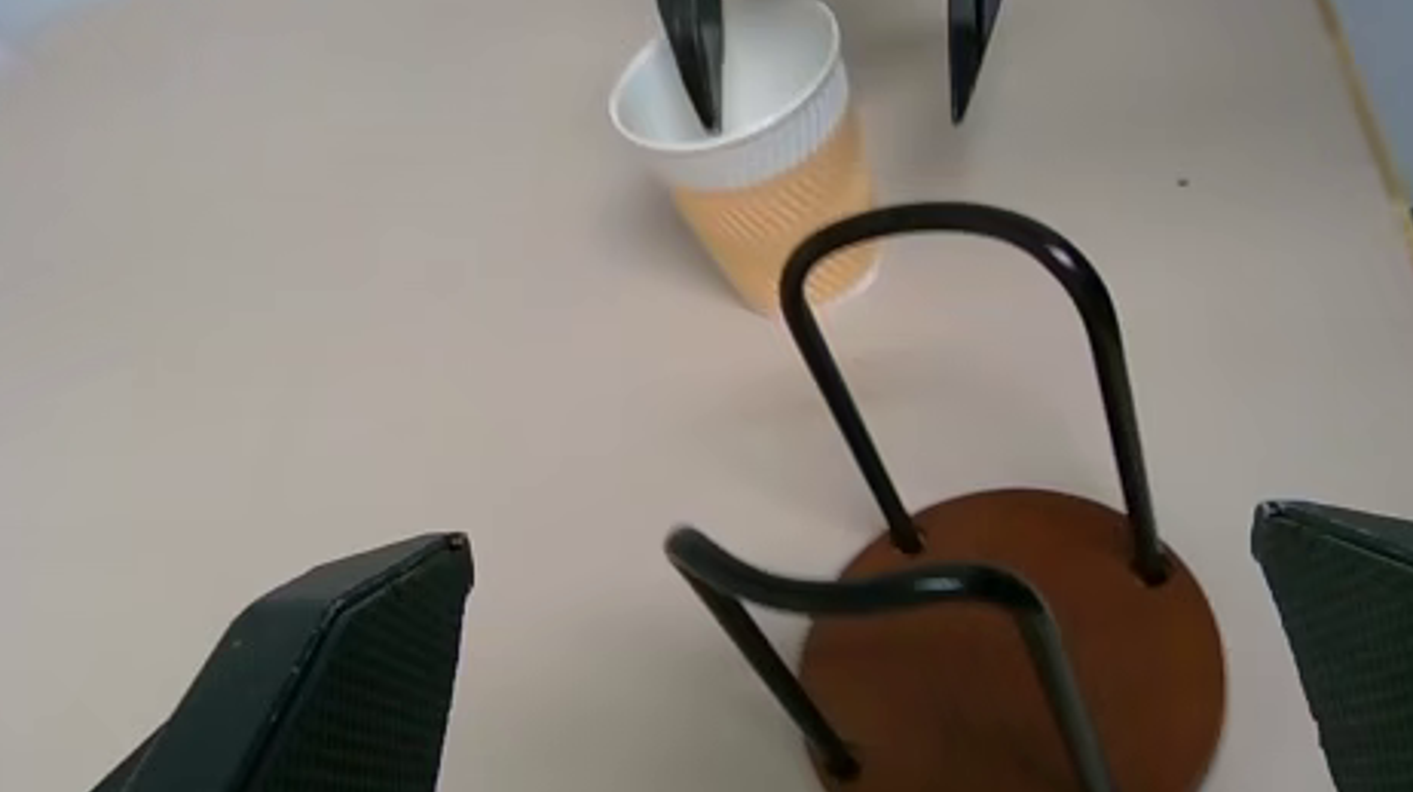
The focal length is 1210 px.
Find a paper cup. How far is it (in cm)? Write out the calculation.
Pixel: (784, 169)
Endpoints: (677, 201), (846, 78)
Size in the image = sqrt((846 - 677)^2 + (201 - 78)^2) = 209 px
Actual size ≈ 5.9 cm
Depth = focal length * actual size / size in the image = 1210 * 5.9 / 209 = 34.2 cm
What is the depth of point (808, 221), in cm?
35.2
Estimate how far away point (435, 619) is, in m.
0.095
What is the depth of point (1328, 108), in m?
0.351
